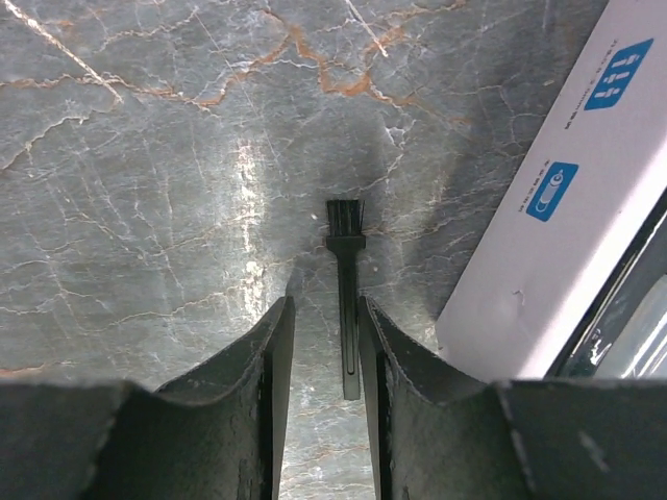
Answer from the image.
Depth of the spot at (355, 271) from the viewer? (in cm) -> 14.8 centimetres
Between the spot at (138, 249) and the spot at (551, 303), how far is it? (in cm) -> 13.6 centimetres
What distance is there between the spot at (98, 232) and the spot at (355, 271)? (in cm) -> 9.6 centimetres
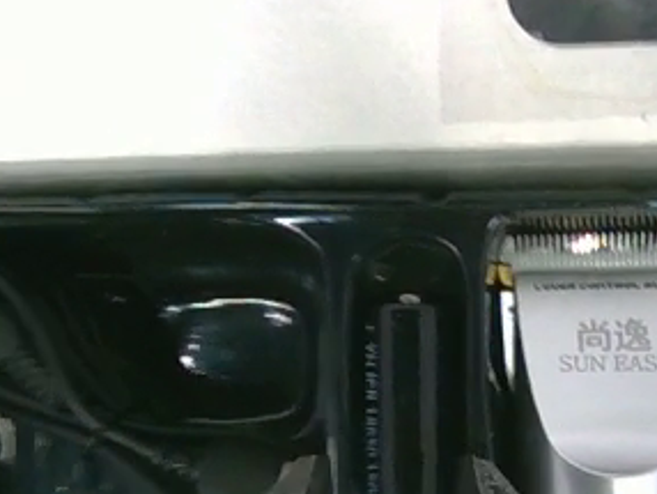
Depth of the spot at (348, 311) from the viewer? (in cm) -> 17.2 centimetres
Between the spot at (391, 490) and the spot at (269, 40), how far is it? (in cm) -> 8.6 centimetres
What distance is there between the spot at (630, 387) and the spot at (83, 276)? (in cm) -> 11.7 centimetres
